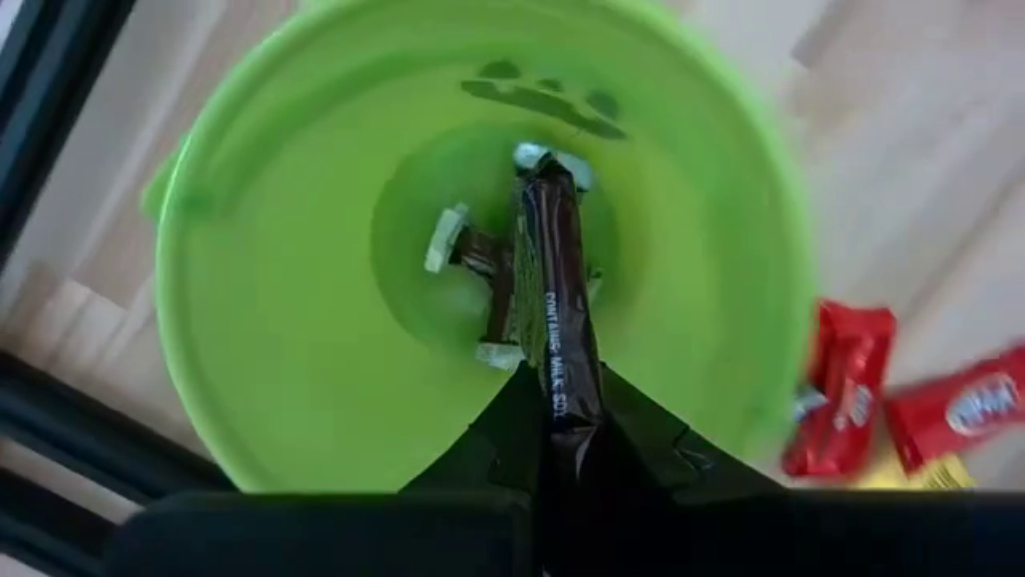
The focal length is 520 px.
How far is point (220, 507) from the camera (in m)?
0.04
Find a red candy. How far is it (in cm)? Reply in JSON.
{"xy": [948, 414], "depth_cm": 23.7}
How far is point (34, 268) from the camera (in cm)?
22.7
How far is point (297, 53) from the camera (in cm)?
10.8
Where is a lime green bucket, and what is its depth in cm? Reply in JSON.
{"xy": [364, 122], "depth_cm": 15.1}
